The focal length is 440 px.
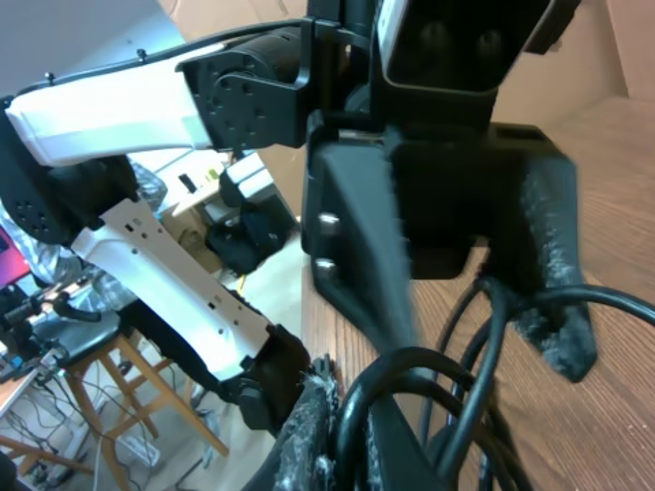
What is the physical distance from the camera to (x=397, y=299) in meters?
0.124

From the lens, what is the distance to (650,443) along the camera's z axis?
34.0 cm

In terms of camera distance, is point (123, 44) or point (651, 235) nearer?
point (651, 235)

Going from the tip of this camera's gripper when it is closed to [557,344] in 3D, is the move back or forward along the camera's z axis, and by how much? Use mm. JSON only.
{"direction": "forward", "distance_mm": 38}

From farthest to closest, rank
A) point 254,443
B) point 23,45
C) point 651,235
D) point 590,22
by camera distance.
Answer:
point 23,45, point 254,443, point 590,22, point 651,235

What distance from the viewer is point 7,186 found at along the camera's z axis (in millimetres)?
376

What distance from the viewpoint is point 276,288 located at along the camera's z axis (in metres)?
3.498

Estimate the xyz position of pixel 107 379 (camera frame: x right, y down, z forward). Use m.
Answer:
(-1.214, 0.746, 2.540)

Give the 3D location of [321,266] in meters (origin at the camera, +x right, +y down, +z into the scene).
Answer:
(-0.002, 0.008, 0.171)

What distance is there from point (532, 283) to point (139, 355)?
2118 millimetres

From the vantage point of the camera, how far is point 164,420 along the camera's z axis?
8.625ft

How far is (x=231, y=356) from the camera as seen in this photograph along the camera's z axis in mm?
449

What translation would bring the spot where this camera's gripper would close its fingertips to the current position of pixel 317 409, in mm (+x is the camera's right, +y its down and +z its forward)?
(-9, -6, -18)

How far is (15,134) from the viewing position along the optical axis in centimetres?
35.4

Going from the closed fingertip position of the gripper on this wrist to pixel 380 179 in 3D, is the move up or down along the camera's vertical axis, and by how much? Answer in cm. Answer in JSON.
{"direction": "up", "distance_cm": 5.6}

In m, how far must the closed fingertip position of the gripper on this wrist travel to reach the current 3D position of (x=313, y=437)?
0.029

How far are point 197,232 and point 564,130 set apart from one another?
3700 mm

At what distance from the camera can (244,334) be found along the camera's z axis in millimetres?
455

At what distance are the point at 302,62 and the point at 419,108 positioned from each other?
94mm

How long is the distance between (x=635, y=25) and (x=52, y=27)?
13.049 ft

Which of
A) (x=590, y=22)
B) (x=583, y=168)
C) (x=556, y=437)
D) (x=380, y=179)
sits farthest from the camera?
(x=590, y=22)

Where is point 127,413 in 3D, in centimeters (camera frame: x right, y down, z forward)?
(-104.9, 89.1, 241.2)

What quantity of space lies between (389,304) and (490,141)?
82 millimetres

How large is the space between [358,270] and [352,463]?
9.3 centimetres

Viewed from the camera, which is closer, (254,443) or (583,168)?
(583,168)

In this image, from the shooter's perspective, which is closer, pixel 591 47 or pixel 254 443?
pixel 591 47

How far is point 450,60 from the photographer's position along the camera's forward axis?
0.142 metres
